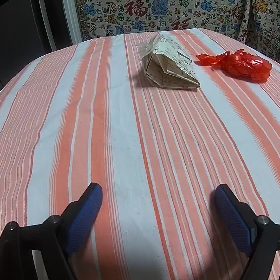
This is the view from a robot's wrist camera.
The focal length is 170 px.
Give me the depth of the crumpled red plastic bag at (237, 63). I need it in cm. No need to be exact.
19 cm
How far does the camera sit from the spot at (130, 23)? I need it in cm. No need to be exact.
71 cm
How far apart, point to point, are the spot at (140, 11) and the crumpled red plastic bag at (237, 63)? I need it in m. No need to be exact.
0.73 m
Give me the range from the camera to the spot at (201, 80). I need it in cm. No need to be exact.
20 cm
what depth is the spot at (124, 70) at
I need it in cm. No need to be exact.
23 cm
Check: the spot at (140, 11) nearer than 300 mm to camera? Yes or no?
no
